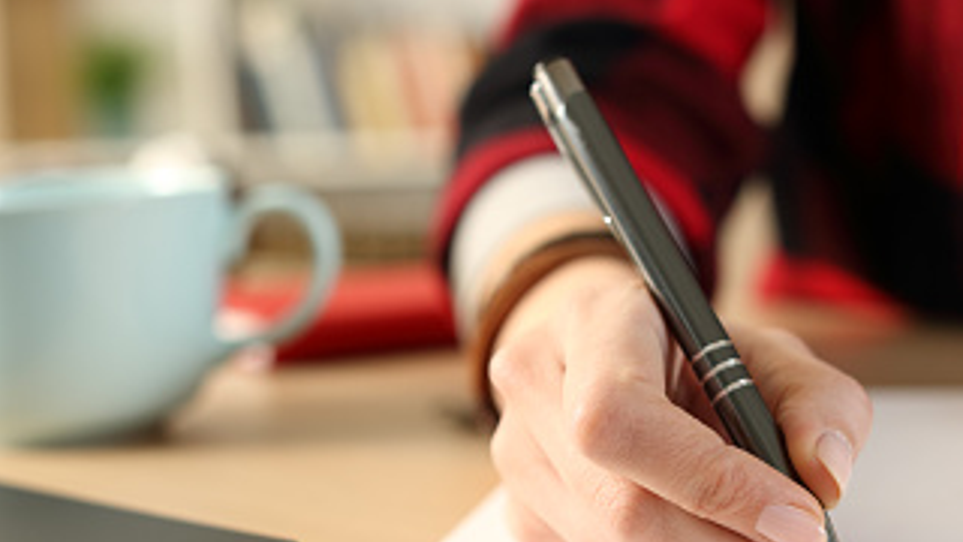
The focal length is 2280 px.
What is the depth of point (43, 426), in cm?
63.9
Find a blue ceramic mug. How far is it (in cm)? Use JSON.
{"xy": [73, 296], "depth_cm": 62.7}
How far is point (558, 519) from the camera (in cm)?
48.6
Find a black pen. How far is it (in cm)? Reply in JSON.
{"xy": [675, 284], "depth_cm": 47.6}
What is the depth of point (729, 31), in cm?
74.3
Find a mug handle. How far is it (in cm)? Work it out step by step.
Location: (320, 257)
Opposite edges: (287, 185), (290, 338)
Apparent size = sqrt((290 - 287)^2 + (338 - 185)^2) = 153 px
True size ≈ 4.6 cm
Depth = focal length * true size / apparent size = 2280 * 4.6 / 153 = 68.5 cm
